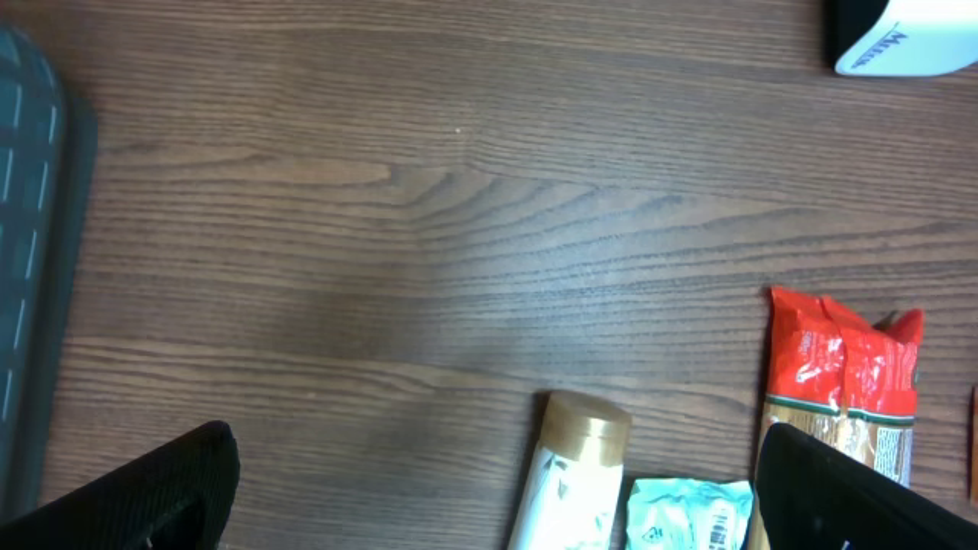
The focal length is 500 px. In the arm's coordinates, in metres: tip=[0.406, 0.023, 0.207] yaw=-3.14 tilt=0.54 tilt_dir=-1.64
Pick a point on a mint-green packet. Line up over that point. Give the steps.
Mint-green packet: at (688, 512)
Going straight down, the gripper lands at: (473, 359)
Error right in the image ≈ 0.124 m
Error up in the image ≈ -0.084 m
Image right, in the arm's axes = (cos(yaw), sin(yaw)) = (cos(-3.14), sin(-3.14)) = (-1.000, -0.002)
Image up, in the arm's axes = (-sin(yaw), cos(yaw)) = (0.002, -1.000)
Move = error right × image right + error up × image up = 0.124 × (-1.000, -0.002) + (-0.084) × (0.002, -1.000) = (-0.124, 0.084) m
Target = tip + move = (0.406, 0.023) + (-0.124, 0.084) = (0.282, 0.107) m
Length of the move = √((-0.124)² + 0.084²) = 0.150 m
Lined up before the move (within 0.02 m)? 0.150 ≥ 0.02, so no
